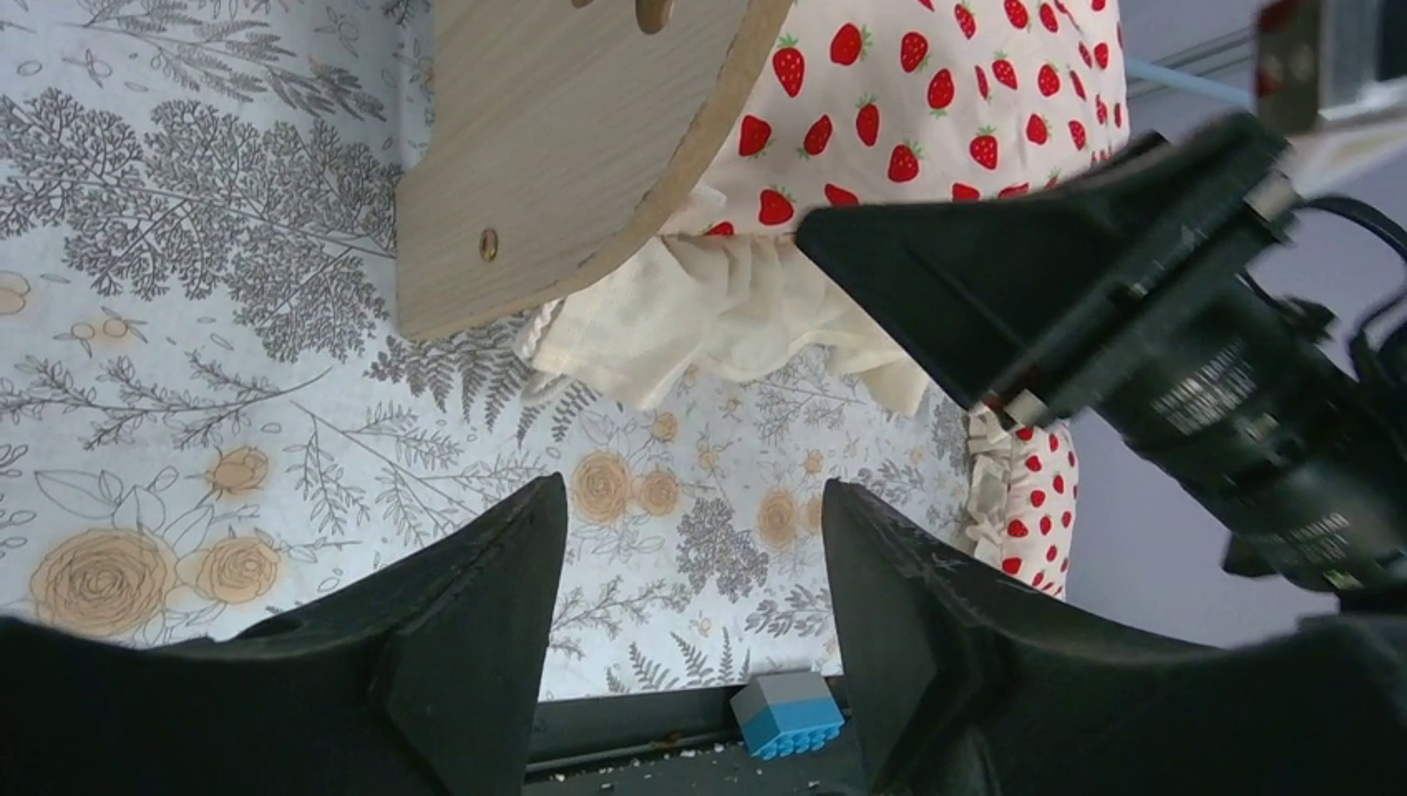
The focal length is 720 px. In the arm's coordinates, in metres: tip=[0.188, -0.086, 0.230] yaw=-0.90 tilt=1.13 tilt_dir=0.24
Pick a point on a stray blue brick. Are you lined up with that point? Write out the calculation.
Stray blue brick: pixel (783, 705)
Spot straight below the gripper: (366, 482)
Gap right in the picture ~ 0.254 m
Gap up in the picture ~ -0.145 m
Picture right, in the arm's axes = (cos(yaw), sin(yaw)) = (cos(-0.90), sin(-0.90)) = (0.622, -0.783)
Picture up, in the arm's axes = (-sin(yaw), cos(yaw)) = (0.783, 0.622)
Move = gap right * picture right + gap up * picture up = 0.254 * (0.622, -0.783) + (-0.145) * (0.783, 0.622) = (0.044, -0.289) m
Target = tip + move = (0.188, -0.086) + (0.044, -0.289) = (0.232, -0.375) m
Length of the move = sqrt(0.044**2 + (-0.289)**2) = 0.292 m
Lined up (within 0.02 m)? 0.292 >= 0.02, so no
